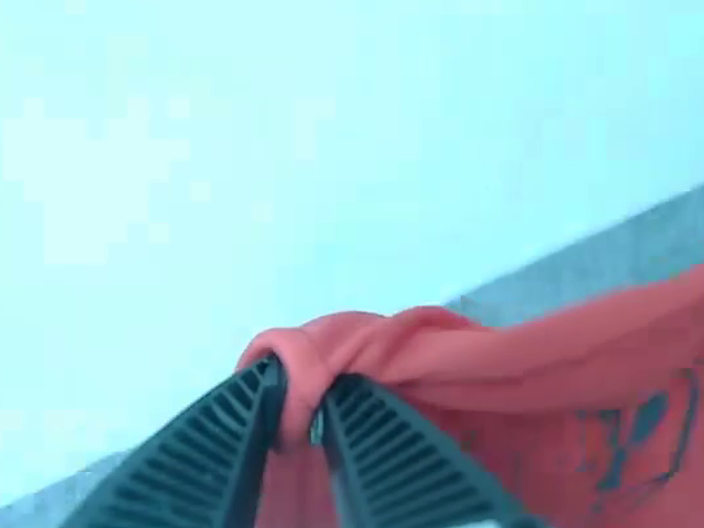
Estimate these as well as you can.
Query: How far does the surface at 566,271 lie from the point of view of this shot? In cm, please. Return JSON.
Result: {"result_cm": 62.3}
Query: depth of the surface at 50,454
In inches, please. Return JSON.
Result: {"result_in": 20.8}
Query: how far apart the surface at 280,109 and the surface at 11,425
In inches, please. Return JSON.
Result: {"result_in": 14.1}
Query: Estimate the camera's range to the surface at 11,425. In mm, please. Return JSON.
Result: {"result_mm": 505}
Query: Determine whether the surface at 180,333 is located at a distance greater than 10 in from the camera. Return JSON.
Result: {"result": true}
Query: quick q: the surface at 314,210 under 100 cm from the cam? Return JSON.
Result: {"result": true}
